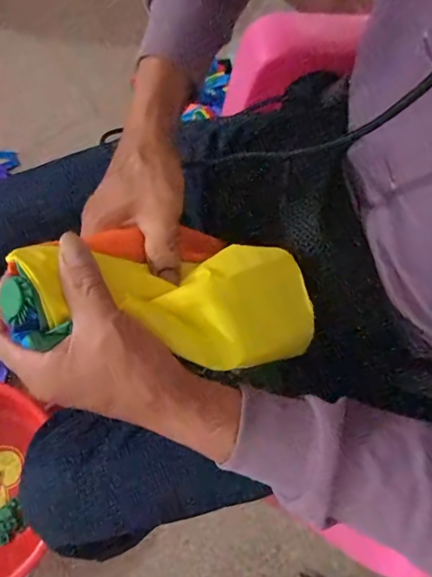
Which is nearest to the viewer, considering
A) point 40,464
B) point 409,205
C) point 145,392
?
point 145,392

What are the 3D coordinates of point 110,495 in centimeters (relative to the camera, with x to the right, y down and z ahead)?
(-10.8, 20.5, 39.9)

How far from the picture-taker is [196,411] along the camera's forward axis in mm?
253

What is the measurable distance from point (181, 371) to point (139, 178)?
143mm

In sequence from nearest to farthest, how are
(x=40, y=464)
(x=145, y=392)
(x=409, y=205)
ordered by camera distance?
(x=145, y=392) < (x=409, y=205) < (x=40, y=464)

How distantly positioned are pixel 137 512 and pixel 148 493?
1.9 cm

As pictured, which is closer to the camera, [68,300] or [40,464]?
[68,300]

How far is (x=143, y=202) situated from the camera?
0.990ft

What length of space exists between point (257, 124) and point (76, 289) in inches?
11.79

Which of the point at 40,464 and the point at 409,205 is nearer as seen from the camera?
the point at 409,205

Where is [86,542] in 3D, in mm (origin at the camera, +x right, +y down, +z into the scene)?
(-125, 239, 378)

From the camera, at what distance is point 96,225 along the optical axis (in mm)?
302

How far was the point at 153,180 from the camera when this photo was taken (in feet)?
0.99

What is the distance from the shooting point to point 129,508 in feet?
1.31

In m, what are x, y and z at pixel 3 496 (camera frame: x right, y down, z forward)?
(-0.398, 0.387, 0.717)

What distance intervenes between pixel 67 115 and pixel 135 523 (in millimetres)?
877

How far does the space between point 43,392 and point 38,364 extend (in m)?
0.02

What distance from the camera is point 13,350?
0.784 feet

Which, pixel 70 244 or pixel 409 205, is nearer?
pixel 70 244

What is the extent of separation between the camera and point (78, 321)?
0.781 feet

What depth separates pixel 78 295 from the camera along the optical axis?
241 millimetres

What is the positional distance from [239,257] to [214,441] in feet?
0.40

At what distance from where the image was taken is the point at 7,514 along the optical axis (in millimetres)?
706
